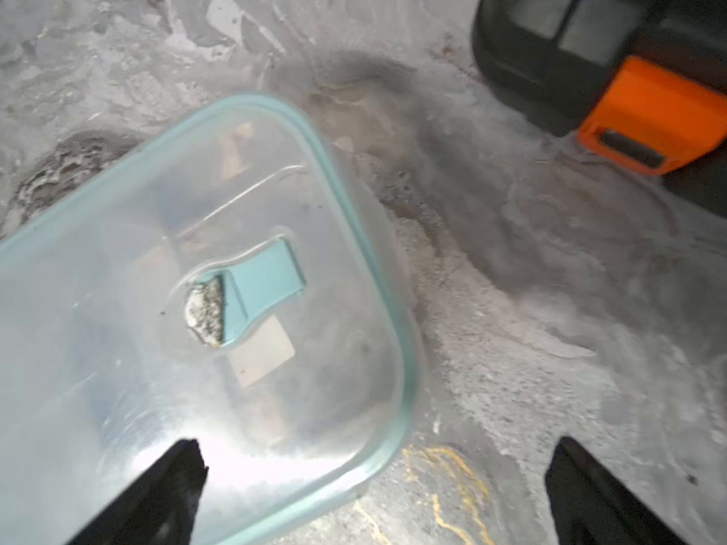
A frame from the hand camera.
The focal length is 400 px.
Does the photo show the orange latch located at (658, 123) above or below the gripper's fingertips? Above
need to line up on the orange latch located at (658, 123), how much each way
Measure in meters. Right 0.090 meters, up 0.061 meters
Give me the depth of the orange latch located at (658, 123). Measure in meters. 0.130 meters
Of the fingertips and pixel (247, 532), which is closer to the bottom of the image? Pixel (247, 532)
